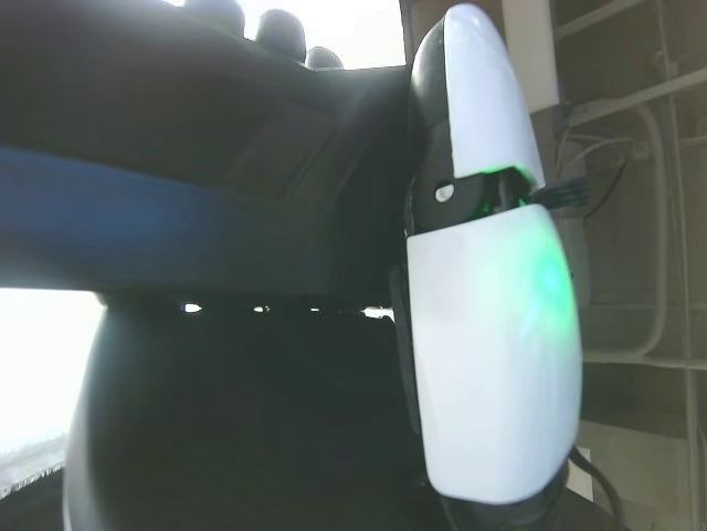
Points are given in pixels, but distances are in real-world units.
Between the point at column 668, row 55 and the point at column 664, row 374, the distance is 1.69 m.
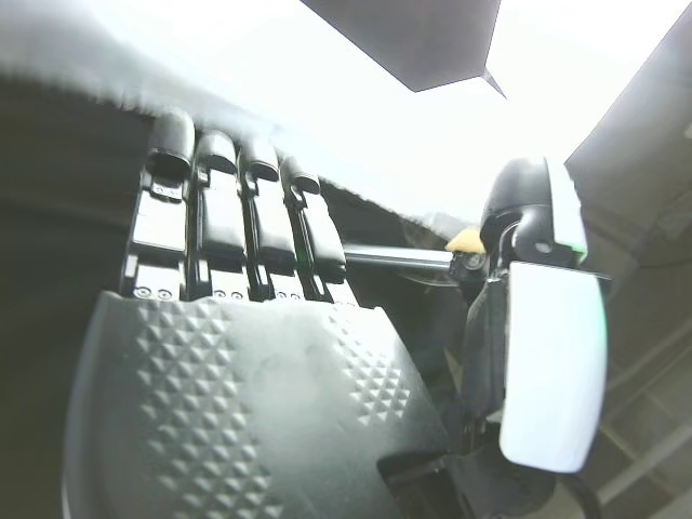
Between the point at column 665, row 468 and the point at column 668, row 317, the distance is 0.80 m.
